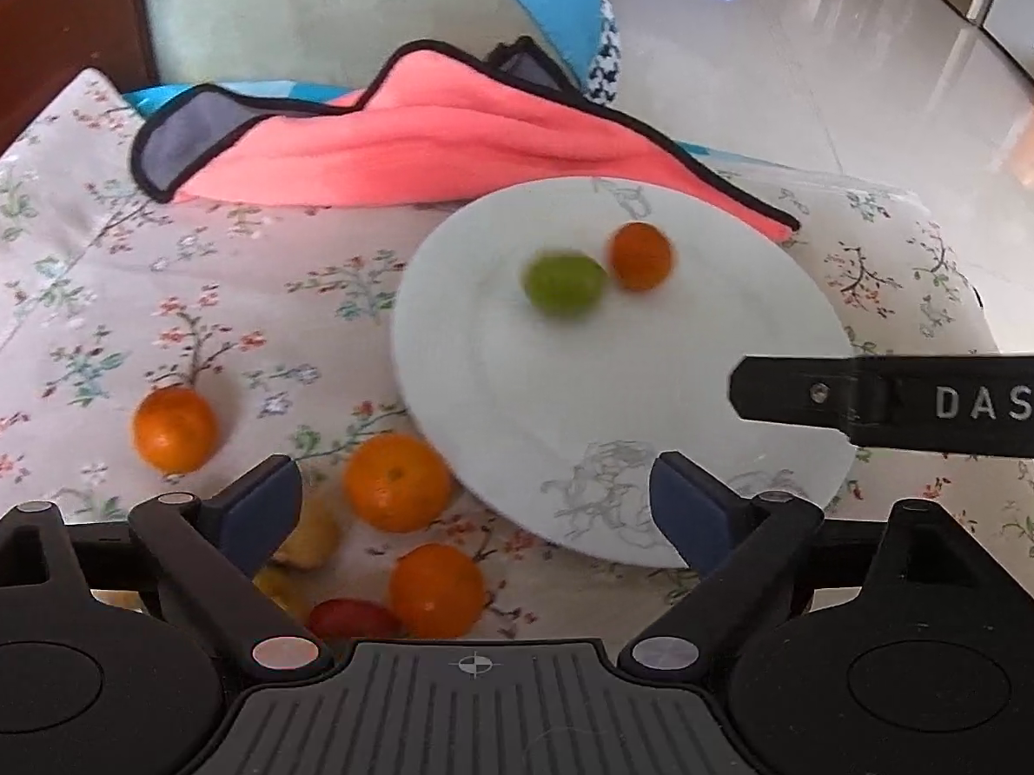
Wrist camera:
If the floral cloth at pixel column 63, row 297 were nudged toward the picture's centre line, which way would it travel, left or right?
right
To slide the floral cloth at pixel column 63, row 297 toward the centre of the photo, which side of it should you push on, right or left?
left
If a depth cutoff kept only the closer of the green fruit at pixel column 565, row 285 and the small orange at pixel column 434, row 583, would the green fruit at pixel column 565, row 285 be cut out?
yes
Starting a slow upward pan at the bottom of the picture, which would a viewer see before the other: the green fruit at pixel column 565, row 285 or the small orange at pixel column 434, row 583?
the small orange
